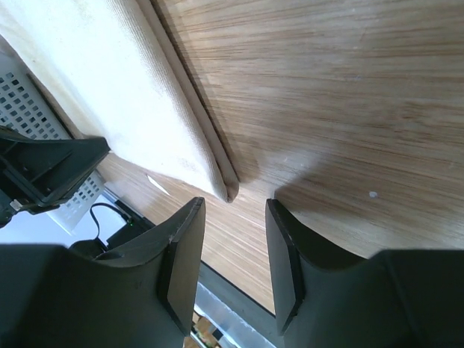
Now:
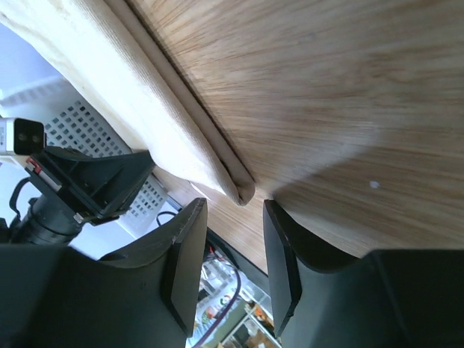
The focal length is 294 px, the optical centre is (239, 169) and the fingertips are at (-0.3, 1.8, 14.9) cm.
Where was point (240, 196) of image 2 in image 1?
[229, 195]
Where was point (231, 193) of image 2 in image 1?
[220, 192]
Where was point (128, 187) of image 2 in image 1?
[75, 174]
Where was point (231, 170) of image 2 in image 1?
[224, 170]
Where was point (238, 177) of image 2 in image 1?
[227, 176]
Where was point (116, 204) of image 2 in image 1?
[60, 192]
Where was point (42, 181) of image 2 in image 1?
out of view
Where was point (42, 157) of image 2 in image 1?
out of view
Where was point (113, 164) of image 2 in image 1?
[60, 149]
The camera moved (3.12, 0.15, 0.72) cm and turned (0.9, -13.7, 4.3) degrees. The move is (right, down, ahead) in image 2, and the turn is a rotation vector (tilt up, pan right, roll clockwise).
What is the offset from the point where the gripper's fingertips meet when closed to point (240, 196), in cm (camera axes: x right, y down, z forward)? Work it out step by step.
Same point in image 1: (229, 195)
Lens distortion: small
With the camera's turn undone = (229, 195) rotated by (-0.9, 13.7, -4.3) degrees = (302, 198)
Disparity in x = 302 - 240 = 62 px
Pixels from centre = 302 - 239 = 63 px
Depth = (focal length × move right - pixels from centre × move ahead) / disparity = (294 × 3.12 - 63 × 0.72) / 62 = (917.28 - 45.36) / 62 = 871.92 / 62 = 14.1 cm
Right of the camera = (x - centre x) × depth / focal length = (240 - 239) × 14.1 / 294 = 0.0 cm
Down from the camera = (y - centre y) × depth / focal length = (196 - 169) × 14.1 / 294 = 1.3 cm
Offset = (right, down, depth) - fingertips = (0.0, 1.3, 14.1) - (-0.3, 1.8, 14.9) = (0.3, -0.5, -0.8) cm
Between the fingers? yes
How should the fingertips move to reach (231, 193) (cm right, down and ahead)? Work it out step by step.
Same point in image 1: (220, 192)
Lens distortion: small
With the camera's turn undone = (220, 192) rotated by (-0.9, 13.7, -4.3) degrees = (293, 196)
Disparity in x = 293 - 231 = 62 px
Pixels from centre = 293 - 239 = 54 px
Depth = (focal length × move right - pixels from centre × move ahead) / disparity = (294 × 3.12 - 54 × 0.72) / 62 = (917.28 - 38.88) / 62 = 878.4 / 62 = 14.2 cm
Right of the camera = (x - centre x) × depth / focal length = (231 - 239) × 14.2 / 294 = -0.4 cm
Down from the camera = (y - centre y) × depth / focal length = (193 - 169) × 14.2 / 294 = 1.2 cm
Offset = (right, down, depth) - fingertips = (-0.4, 1.2, 14.2) - (-0.3, 1.8, 14.9) = (-0.1, -0.6, -0.7) cm
Between the fingers? yes
